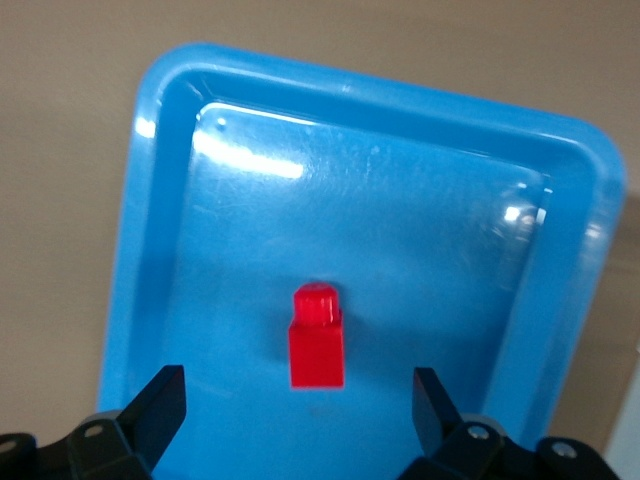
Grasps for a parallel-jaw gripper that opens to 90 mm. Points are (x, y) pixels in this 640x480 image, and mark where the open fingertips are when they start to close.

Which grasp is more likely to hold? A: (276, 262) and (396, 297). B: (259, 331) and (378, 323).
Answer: B

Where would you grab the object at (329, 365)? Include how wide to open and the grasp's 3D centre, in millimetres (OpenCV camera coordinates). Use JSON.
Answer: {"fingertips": [[276, 330], [361, 325]], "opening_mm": 53, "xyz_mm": [-3, 52, 244]}

